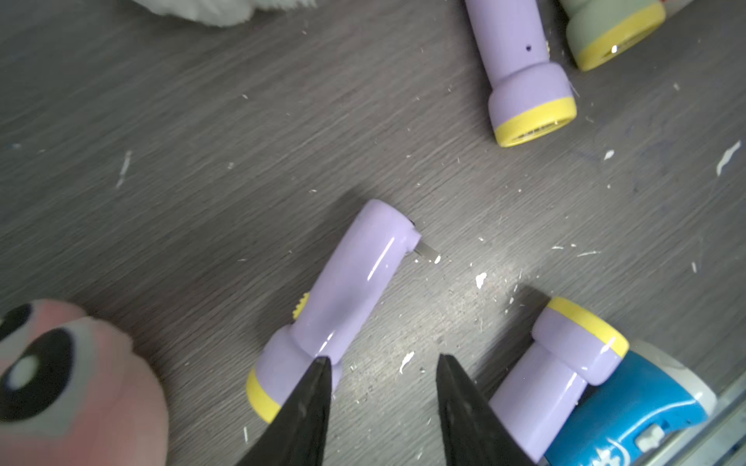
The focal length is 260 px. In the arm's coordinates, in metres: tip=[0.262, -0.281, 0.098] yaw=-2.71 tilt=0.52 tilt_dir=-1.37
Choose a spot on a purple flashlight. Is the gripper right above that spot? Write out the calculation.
Purple flashlight: pixel (342, 290)
Where the gripper would land: (368, 326)
Gap right in the picture ≈ -0.014 m
Gap up in the picture ≈ 0.021 m
Picture right, in the arm's axes = (cos(yaw), sin(yaw)) = (cos(-2.71), sin(-2.71)) = (-0.908, -0.418)
Picture up, in the arm's axes = (-sin(yaw), cos(yaw)) = (0.418, -0.908)
Move = gap right × picture right + gap up × picture up = -0.014 × (-0.908, -0.418) + 0.021 × (0.418, -0.908) = (0.021, -0.013) m
Target = tip + move = (0.262, -0.281) + (0.021, -0.013) = (0.283, -0.294) m
Length of the move = √(0.021² + (-0.013)²) = 0.025 m
Lined up (within 0.02 m)? 0.025 ≥ 0.02, so no
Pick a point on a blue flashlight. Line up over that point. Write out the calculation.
Blue flashlight: pixel (630, 406)
Where the gripper would land: (368, 326)
Gap right in the picture ≈ 0.164 m
Gap up in the picture ≈ -0.055 m
Picture right, in the arm's axes = (cos(yaw), sin(yaw)) = (cos(-2.71), sin(-2.71)) = (-0.908, -0.418)
Picture up, in the arm's axes = (-sin(yaw), cos(yaw)) = (0.418, -0.908)
Move = gap right × picture right + gap up × picture up = 0.164 × (-0.908, -0.418) + (-0.055) × (0.418, -0.908) = (-0.172, -0.019) m
Target = tip + move = (0.262, -0.281) + (-0.172, -0.019) = (0.090, -0.300) m
Length of the move = √((-0.172)² + (-0.019)²) = 0.173 m
Lined up before the move (within 0.02 m)? 0.173 ≥ 0.02, so no
